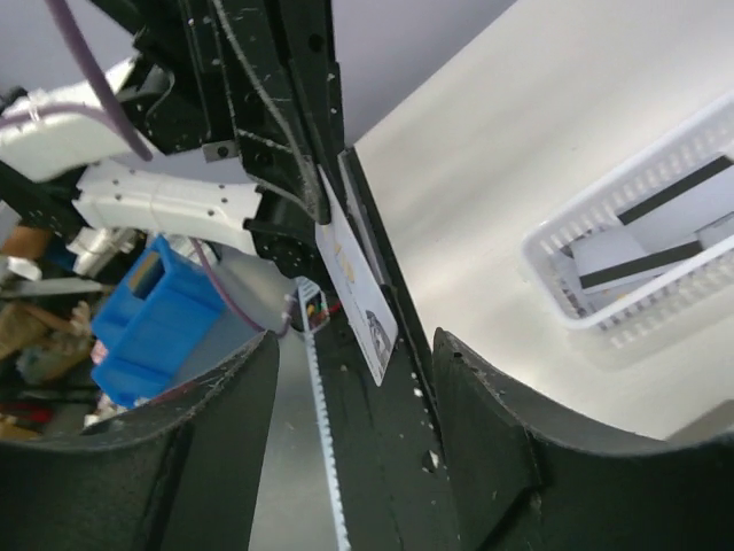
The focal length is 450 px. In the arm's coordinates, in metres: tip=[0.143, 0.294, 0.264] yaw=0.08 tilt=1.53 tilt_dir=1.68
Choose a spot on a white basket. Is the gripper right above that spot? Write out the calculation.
White basket: pixel (681, 152)
Where the gripper would land: (586, 481)
Offset right in the picture ≈ 0.145 m
Offset up in the picture ≈ 0.218 m
Picture right, in the arm's axes = (cos(yaw), sin(yaw)) = (cos(0.08), sin(0.08)) = (0.997, 0.080)
Picture up, in the arm's axes = (-sin(yaw), cos(yaw)) = (-0.080, 0.997)
Move = offset right × picture right + offset up × picture up = 0.145 × (0.997, 0.080) + 0.218 × (-0.080, 0.997) = (0.127, 0.229) m
Target = tip + move = (0.143, 0.294) + (0.127, 0.229) = (0.270, 0.523) m
Length of the move = √(0.127² + 0.229²) = 0.262 m
Lined up (within 0.02 m)? 0.262 ≥ 0.02, so no
